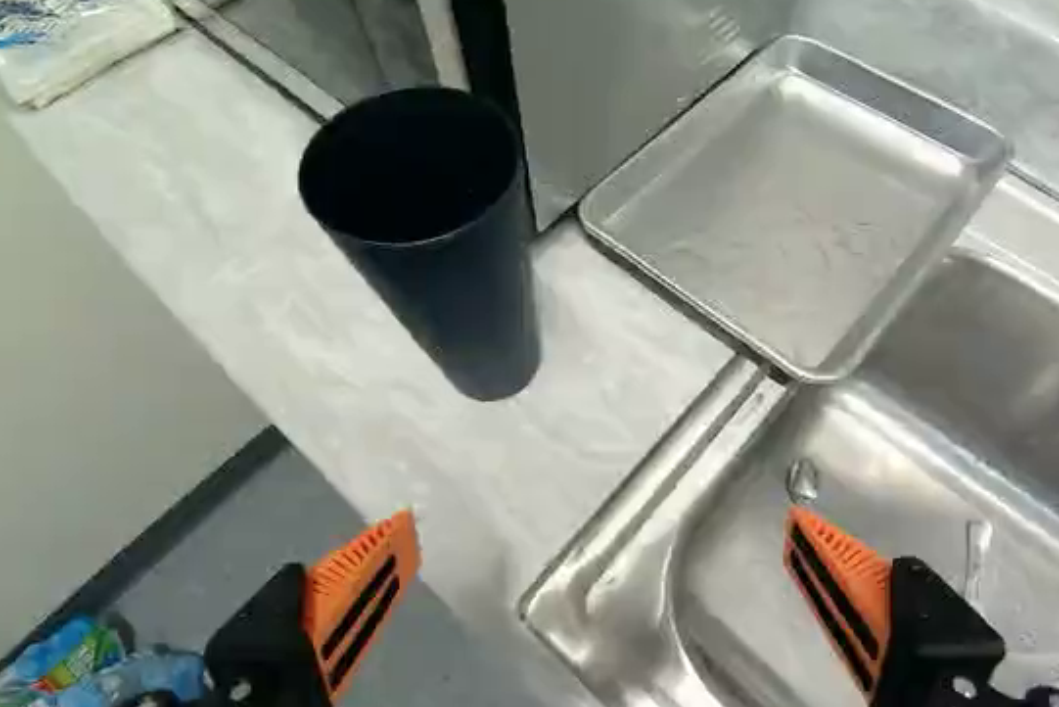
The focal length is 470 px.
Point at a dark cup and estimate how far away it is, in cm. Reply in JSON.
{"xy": [412, 177], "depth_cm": 22.6}
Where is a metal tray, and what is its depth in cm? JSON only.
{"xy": [795, 206], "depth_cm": 38.7}
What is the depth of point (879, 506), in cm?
49.8
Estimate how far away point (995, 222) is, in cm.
38.3
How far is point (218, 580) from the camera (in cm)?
105.1
